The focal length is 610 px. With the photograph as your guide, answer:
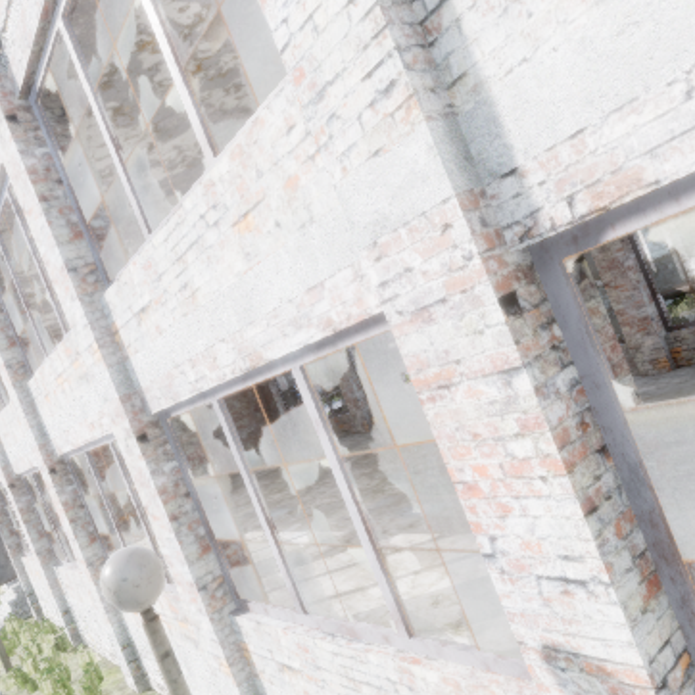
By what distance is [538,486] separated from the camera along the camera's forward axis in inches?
105

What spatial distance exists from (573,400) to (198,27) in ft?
20.5

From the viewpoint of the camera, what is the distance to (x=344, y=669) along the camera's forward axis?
184 inches

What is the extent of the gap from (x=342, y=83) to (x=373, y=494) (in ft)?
32.0

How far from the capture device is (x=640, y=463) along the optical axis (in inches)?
106

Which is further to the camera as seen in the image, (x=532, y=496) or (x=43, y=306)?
(x=43, y=306)

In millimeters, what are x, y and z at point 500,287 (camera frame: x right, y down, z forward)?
(587, -232, 2572)

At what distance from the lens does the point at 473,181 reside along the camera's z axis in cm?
263

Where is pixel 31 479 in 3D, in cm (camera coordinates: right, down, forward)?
(-726, 302, 1309)

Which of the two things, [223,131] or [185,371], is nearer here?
[185,371]

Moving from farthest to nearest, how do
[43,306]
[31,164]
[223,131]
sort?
[43,306]
[223,131]
[31,164]

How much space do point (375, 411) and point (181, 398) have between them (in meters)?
14.3

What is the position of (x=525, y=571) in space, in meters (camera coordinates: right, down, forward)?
(0.78, 1.01, 2.84)

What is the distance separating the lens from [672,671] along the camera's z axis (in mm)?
2652

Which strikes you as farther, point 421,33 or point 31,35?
point 31,35

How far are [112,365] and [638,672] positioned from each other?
5.05m

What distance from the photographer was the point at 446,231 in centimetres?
262

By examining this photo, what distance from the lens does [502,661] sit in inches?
141

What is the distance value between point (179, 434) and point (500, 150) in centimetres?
468

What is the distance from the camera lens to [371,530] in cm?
418

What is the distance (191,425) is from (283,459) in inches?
579

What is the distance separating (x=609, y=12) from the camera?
2187mm

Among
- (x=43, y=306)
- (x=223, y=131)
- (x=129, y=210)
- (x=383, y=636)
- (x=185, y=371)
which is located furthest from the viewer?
(x=43, y=306)
